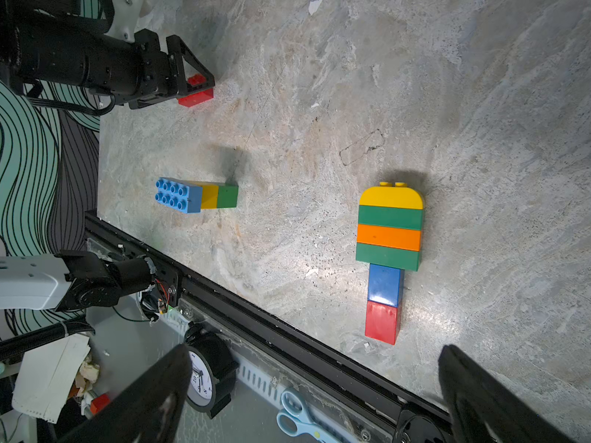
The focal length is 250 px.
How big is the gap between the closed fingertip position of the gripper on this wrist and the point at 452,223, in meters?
0.22

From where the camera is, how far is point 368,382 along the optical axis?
0.31m

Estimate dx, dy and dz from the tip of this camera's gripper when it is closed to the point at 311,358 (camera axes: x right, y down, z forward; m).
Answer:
(0.017, 0.126, 0.250)

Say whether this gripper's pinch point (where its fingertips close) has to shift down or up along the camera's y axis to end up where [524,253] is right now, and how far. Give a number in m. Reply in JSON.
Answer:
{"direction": "up", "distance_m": 0.022}

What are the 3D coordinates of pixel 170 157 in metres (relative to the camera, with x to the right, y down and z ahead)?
(-0.235, -0.114, 0.486)

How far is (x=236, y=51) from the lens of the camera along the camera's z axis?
38.1 cm

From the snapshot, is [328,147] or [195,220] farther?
[195,220]

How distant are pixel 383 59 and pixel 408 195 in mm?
147

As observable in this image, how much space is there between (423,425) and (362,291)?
141mm

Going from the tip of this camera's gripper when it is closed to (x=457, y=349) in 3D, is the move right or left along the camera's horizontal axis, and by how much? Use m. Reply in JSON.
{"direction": "right", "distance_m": 0.054}

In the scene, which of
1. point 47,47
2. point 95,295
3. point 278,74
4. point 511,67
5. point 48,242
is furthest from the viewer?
point 48,242

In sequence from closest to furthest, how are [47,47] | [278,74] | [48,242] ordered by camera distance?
[47,47], [278,74], [48,242]

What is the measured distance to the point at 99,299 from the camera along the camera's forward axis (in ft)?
1.42

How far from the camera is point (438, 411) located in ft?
0.87

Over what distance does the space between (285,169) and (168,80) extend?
0.18 m

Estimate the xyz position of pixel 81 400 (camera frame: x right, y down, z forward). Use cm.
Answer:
(-60.1, 47.0, 74.9)

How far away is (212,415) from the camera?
1.339 ft

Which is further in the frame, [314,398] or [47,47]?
[314,398]

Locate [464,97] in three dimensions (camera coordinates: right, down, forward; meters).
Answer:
(0.165, -0.113, 0.232)

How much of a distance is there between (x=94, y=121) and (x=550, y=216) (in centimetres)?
88.7

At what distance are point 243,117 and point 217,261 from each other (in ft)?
0.74

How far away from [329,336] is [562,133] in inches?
12.16

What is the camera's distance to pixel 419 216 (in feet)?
0.77

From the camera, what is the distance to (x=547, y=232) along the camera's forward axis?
8.11 inches

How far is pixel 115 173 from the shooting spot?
1.952ft

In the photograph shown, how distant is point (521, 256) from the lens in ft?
0.71

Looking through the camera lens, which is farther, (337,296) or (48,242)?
(48,242)
